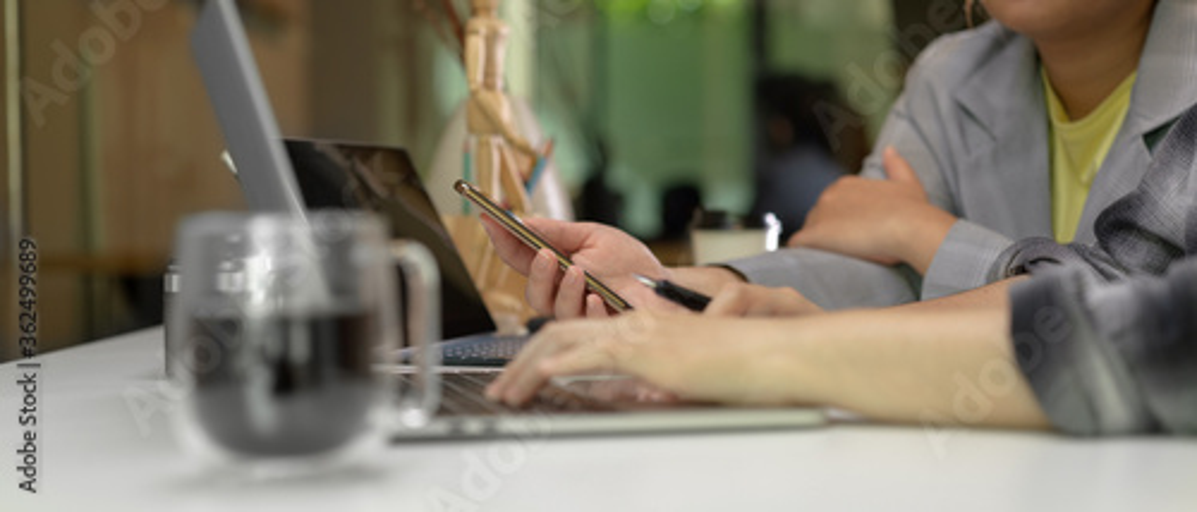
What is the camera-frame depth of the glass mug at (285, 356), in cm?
50.8
